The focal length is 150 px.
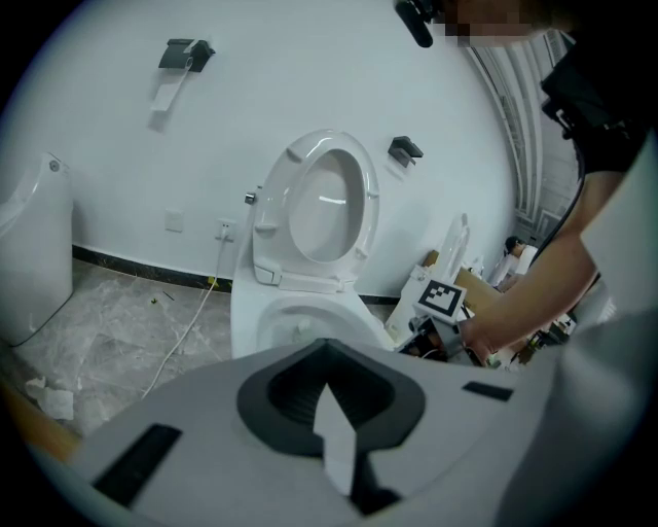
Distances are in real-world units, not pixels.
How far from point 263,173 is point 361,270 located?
57.7 cm

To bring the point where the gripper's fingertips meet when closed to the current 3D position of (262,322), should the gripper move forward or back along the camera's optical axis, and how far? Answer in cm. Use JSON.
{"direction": "forward", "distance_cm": 18.4}

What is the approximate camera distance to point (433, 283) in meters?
0.214

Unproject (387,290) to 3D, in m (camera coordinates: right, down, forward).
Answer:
(0.541, 0.249, 1.348)

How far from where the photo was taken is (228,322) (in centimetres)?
64.0

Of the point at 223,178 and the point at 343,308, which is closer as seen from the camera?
the point at 343,308

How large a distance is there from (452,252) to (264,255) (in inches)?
40.07

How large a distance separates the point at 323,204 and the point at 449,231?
863 millimetres

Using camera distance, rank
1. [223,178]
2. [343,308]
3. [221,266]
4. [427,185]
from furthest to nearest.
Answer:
[427,185], [221,266], [223,178], [343,308]

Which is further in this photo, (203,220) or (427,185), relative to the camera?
(427,185)

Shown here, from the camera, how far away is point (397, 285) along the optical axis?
1.369m

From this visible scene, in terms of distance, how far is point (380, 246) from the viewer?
105.1 centimetres

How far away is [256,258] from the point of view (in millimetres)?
350

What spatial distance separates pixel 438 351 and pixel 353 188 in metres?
0.453

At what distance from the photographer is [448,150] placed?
83.9 cm

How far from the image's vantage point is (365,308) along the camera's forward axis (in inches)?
18.61

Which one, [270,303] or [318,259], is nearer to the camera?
[270,303]

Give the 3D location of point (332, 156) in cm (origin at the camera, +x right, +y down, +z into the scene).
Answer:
(1.4, -29.9, 38.4)

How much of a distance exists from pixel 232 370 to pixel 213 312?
2.617 feet

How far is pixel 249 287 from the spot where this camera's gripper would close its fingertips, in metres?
0.306

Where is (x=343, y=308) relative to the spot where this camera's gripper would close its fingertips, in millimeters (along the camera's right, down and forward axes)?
(39, 78, 331)

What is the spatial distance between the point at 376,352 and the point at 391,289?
1.404m

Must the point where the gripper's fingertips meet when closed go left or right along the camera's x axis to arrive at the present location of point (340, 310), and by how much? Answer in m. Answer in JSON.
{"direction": "right", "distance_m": 0.031}

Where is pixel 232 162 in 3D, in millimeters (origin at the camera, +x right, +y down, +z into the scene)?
(-397, -426, 523)

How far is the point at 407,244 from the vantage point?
3.751 ft

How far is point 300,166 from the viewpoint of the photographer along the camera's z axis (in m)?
0.337

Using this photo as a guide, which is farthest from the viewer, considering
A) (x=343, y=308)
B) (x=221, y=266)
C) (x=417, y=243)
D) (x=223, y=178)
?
(x=417, y=243)
